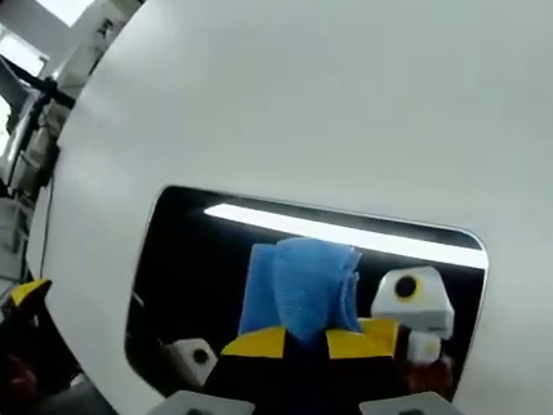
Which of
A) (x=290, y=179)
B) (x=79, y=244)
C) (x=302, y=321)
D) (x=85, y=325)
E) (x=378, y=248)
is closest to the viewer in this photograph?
(x=302, y=321)

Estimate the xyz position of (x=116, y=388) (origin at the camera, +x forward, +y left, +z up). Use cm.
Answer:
(18.9, 16.1, -17.8)

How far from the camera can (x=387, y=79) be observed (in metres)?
0.15

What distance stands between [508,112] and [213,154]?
0.21 meters

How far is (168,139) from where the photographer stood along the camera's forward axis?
238 millimetres

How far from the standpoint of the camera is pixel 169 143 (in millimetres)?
235

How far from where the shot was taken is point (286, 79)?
0.633ft

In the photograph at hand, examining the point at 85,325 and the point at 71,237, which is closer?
the point at 85,325

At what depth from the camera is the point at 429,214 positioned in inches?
4.83

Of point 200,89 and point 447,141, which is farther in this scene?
point 200,89

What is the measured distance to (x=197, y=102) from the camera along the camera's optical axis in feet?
0.77

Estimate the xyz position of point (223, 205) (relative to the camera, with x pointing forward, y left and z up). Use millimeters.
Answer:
(176, 35, 1)

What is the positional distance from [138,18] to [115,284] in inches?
26.66

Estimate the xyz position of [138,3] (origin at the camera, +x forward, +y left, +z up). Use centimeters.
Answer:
(323.5, 245.1, 349.1)

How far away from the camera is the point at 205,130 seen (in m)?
0.22

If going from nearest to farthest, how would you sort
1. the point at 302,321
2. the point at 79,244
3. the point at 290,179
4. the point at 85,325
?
the point at 302,321 → the point at 290,179 → the point at 85,325 → the point at 79,244

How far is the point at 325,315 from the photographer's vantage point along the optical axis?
10.2 cm

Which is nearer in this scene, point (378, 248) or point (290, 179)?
point (378, 248)

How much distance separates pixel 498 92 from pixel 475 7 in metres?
0.11

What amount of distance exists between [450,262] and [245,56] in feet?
0.77

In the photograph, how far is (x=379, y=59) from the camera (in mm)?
162

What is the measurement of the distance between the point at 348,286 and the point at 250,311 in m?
0.04

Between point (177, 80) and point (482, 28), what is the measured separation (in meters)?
0.31
